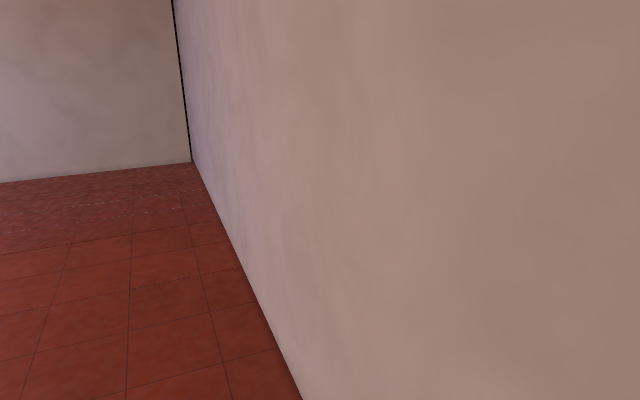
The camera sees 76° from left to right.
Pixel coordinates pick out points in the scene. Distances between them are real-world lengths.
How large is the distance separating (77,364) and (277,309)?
32.06 inches

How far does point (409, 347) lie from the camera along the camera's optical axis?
703 millimetres

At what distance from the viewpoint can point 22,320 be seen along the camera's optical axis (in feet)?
6.170

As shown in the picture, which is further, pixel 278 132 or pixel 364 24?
pixel 278 132

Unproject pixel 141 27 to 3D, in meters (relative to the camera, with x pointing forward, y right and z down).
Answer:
(3.713, -1.604, -1.550)

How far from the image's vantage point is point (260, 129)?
4.762 ft

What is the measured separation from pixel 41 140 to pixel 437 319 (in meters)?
4.157

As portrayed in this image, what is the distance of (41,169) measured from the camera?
12.433ft

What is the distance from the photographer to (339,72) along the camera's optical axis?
798 mm

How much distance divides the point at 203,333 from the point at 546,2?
1750mm

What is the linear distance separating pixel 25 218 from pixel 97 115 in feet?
4.109

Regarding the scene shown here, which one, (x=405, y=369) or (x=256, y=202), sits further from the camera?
(x=256, y=202)

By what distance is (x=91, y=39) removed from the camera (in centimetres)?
360.2

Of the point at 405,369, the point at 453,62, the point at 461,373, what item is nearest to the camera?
the point at 453,62

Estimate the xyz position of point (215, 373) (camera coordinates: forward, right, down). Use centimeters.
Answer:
(157.2, -39.8, 66.0)

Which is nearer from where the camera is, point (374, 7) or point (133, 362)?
point (374, 7)

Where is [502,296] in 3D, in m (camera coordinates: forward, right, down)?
(0.483, 0.213, 0.113)

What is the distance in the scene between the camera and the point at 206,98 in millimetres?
2670

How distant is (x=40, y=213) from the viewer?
304.1 centimetres

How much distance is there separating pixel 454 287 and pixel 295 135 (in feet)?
2.168

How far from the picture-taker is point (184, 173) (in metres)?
3.915

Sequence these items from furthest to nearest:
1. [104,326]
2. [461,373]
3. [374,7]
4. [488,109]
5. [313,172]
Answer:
1. [104,326]
2. [313,172]
3. [374,7]
4. [461,373]
5. [488,109]

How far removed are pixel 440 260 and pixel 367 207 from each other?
0.710 ft
